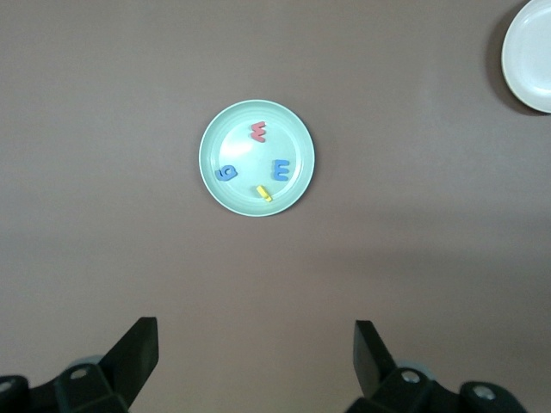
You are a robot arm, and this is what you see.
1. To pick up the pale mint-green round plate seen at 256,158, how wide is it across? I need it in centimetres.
Around 20.0 cm, I'd say.
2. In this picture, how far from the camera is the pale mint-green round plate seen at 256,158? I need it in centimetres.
It's 59.3 cm away.
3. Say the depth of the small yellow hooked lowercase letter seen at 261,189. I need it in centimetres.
The small yellow hooked lowercase letter seen at 261,189 sits about 59.2 cm away.
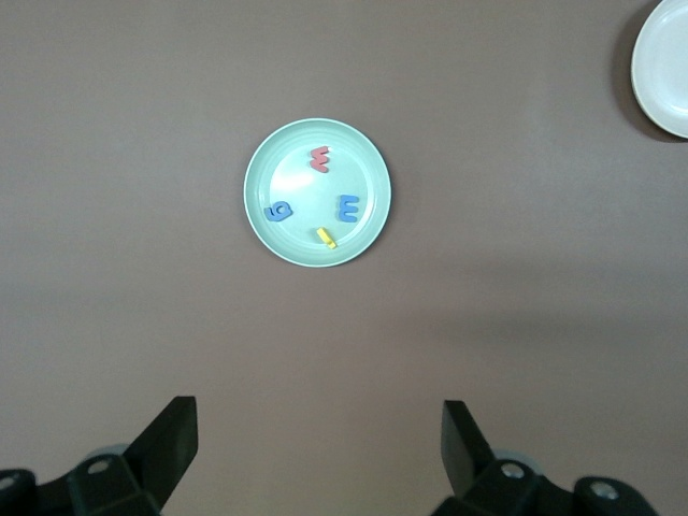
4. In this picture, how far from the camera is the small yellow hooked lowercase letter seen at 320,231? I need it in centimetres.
It's 58.1 cm away.
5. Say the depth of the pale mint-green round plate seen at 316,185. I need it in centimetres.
The pale mint-green round plate seen at 316,185 sits about 58.1 cm away.
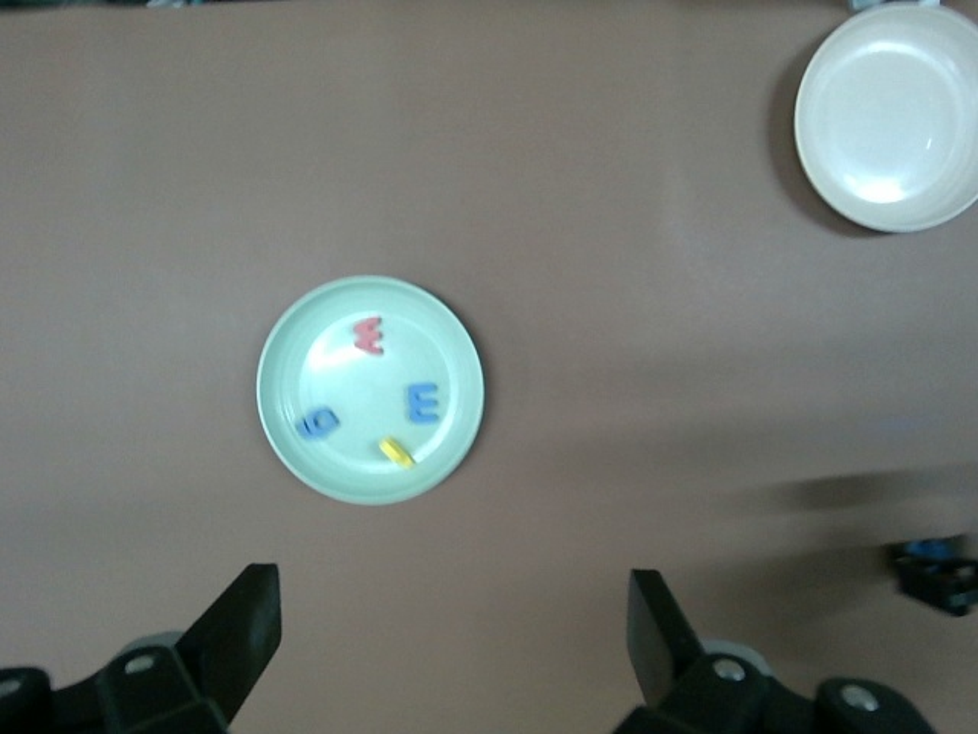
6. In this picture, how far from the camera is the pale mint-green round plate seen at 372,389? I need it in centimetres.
It's 54.1 cm away.
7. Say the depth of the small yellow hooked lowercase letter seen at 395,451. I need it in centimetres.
The small yellow hooked lowercase letter seen at 395,451 sits about 53.4 cm away.
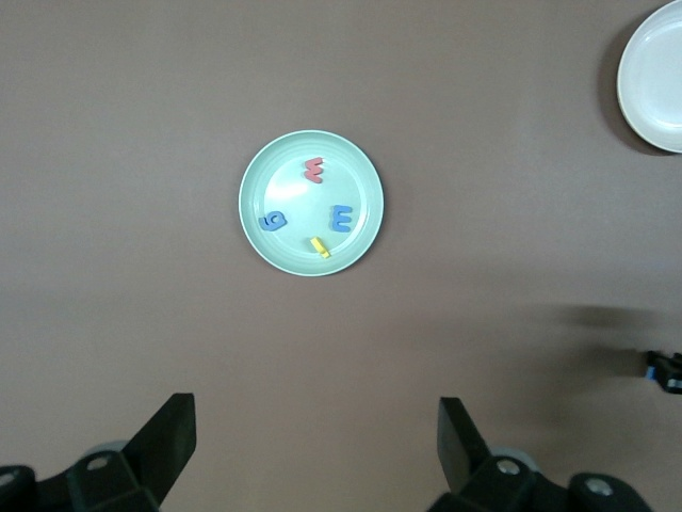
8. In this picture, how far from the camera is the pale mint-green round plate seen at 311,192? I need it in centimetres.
It's 58.5 cm away.
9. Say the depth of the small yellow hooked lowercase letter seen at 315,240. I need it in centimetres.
The small yellow hooked lowercase letter seen at 315,240 sits about 58.5 cm away.
